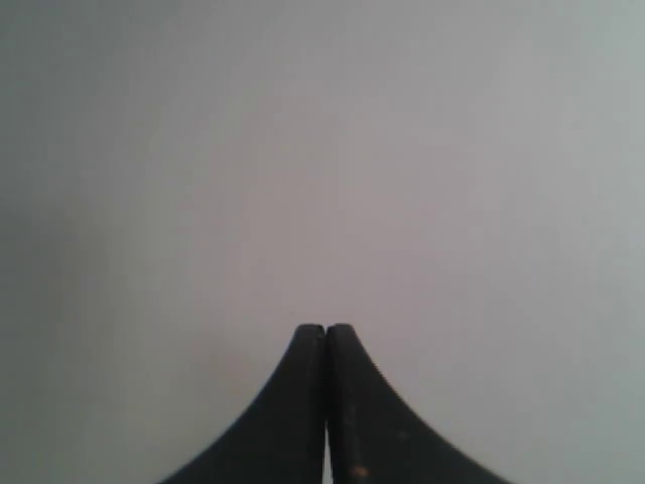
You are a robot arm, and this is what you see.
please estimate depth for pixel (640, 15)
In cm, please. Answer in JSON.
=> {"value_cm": 38.4}
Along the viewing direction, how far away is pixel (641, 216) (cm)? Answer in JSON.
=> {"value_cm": 36.3}
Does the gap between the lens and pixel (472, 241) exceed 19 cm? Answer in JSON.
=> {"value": true}
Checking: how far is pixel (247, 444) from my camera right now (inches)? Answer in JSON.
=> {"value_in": 2.7}
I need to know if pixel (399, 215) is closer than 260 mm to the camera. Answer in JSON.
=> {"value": false}
